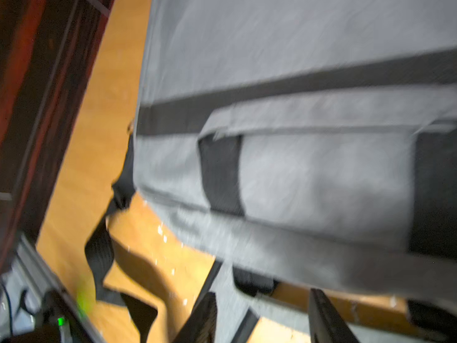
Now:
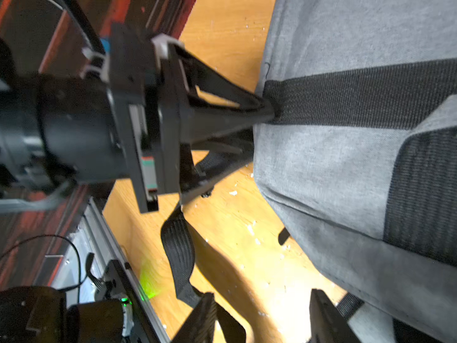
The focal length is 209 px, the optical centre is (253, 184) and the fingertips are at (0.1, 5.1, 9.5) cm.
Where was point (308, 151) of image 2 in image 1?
[168, 156]
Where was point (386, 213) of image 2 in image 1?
[204, 191]
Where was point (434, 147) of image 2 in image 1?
[212, 145]
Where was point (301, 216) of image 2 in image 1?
[165, 204]
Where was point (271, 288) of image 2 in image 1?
[176, 272]
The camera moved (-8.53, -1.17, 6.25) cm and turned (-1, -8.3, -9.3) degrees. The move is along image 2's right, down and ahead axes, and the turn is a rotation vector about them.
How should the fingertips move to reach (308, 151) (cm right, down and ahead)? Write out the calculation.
In image 1: (168, 156)
Lens distortion: small
Without the rotation = (168, 156) rotated by (1, 8.3, 9.3) degrees = (207, 143)
Parallax in x = 207 - 308 = -101 px
Pixels from centre = 207 - 253 = -46 px
Depth = (focal length × move right - pixels from centre × move ahead) / parallax = (209 × (-8.53) - (-46) × 6.25) / (-101) = (-1782.77 - (-287.5)) / (-101) = -1495.27 / (-101) = 14.8 cm
Right of the camera ≈ 3.8 cm
Down from the camera ≈ -2.2 cm
From the fingertips = (right, down, depth) - fingertips = (3.8, -2.2, 14.8) - (0.1, 5.1, 9.5) = (3.7, -7.3, 5.3) cm
Is that point where the fingertips would close? no
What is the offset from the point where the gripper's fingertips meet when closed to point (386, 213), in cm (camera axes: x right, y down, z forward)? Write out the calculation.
In image 1: (204, 191)
Lens distortion: small
Without the rotation = (204, 191) rotated by (1, 8.3, 9.3) degrees = (235, 182)
Parallax in x = 235 - 386 = -151 px
Pixels from centre = 235 - 253 = -18 px
Depth = (focal length × move right - pixels from centre × move ahead) / parallax = (209 × (-8.53) - (-18) × 6.25) / (-151) = (-1782.77 - (-112.5)) / (-151) = -1670.27 / (-151) = 11.1 cm
Right of the camera ≈ 7.0 cm
Down from the camera ≈ 1.4 cm
From the fingertips = (right, down, depth) - fingertips = (7.0, 1.4, 11.1) - (0.1, 5.1, 9.5) = (6.9, -3.7, 1.6) cm
Is that point where the fingertips would close? no
